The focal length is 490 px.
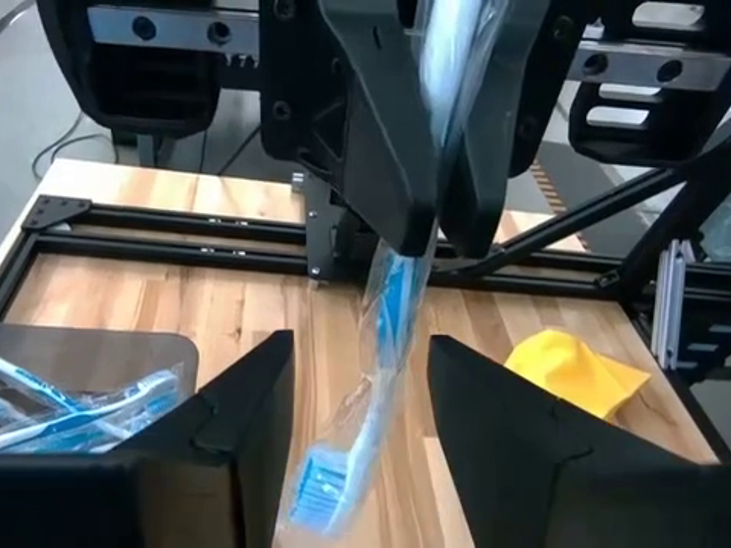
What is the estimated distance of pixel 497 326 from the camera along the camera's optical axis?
0.604m

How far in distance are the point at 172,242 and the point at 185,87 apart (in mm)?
445

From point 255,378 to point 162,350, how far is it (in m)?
0.346

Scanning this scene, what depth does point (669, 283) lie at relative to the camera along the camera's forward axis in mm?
627

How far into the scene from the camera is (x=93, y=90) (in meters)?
0.134

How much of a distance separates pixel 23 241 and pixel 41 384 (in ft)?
0.780

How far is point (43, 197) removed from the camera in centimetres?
55.5

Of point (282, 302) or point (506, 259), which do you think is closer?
point (282, 302)

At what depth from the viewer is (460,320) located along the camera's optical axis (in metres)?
0.598

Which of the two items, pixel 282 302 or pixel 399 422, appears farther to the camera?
pixel 282 302

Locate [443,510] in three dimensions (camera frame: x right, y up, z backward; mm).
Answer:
(66, -202, -424)

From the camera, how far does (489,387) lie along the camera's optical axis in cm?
8.0

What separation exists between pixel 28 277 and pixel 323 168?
502mm

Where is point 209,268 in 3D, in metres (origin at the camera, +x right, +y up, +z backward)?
(-0.183, 0.006, -0.564)

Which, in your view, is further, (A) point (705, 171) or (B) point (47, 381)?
(A) point (705, 171)

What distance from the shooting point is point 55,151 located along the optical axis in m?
2.066

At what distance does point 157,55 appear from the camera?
0.140 m

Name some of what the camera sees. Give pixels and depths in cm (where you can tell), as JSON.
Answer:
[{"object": "tabletop", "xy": [212, 297], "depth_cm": 53.4}, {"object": "bin", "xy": [143, 358], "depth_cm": 38.9}, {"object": "toothbrush", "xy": [387, 329]}, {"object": "yellow cloth", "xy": [579, 373], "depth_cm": 53.3}]
